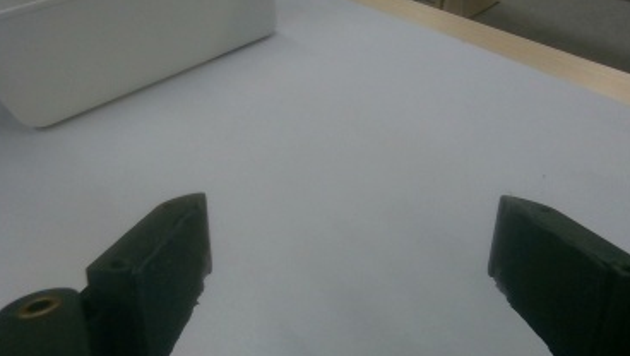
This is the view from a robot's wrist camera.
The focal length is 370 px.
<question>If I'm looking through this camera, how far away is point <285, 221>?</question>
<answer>Point <285, 221> sits about 0.243 m away.</answer>
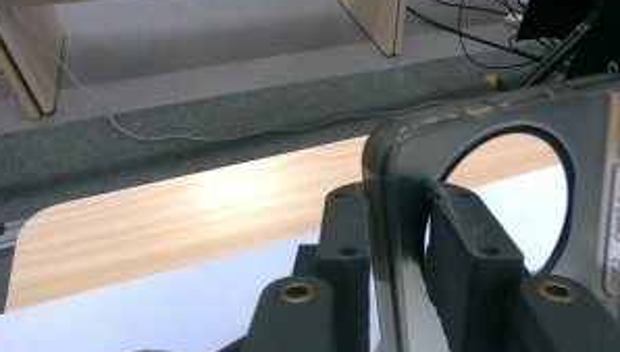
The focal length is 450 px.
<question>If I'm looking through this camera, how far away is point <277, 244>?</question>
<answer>Point <277, 244> sits about 0.266 m away.</answer>
